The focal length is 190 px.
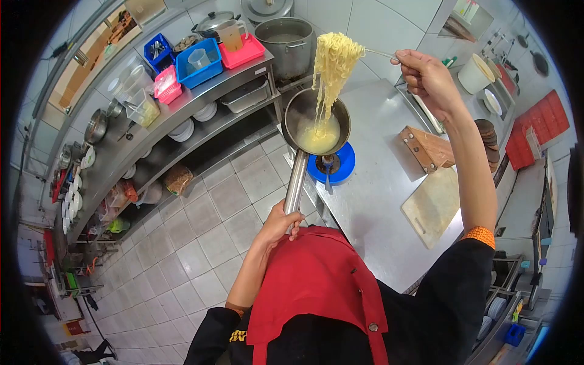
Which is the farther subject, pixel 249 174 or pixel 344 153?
pixel 249 174

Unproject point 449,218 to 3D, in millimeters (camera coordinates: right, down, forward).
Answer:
(650, 123, 590)

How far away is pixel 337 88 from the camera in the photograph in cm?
31.9

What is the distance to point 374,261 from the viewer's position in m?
0.579

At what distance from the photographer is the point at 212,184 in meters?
1.551

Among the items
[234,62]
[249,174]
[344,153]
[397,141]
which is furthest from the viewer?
[249,174]

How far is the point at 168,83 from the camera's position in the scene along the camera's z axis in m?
0.658

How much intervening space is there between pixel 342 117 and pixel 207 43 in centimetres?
85.7

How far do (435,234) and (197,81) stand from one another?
4.129 feet

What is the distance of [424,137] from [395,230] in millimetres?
371

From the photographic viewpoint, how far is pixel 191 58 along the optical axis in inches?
24.09

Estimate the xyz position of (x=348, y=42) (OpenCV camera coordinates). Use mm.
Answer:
(77, -219, 207)

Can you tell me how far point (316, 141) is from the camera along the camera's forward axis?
0.525 meters

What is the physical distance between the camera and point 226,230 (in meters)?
1.465

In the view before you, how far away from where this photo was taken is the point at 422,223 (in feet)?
1.946

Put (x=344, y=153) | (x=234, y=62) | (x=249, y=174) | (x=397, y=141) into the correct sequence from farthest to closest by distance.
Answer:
(x=249, y=174) > (x=234, y=62) > (x=397, y=141) > (x=344, y=153)

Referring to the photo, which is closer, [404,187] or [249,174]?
[404,187]

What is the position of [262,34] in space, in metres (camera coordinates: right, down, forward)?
(-0.222, -1.010, 0.887)

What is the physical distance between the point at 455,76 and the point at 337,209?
4.520 feet

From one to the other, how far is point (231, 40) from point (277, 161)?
1026 millimetres

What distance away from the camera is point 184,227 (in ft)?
4.818

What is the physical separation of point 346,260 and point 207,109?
3.595ft
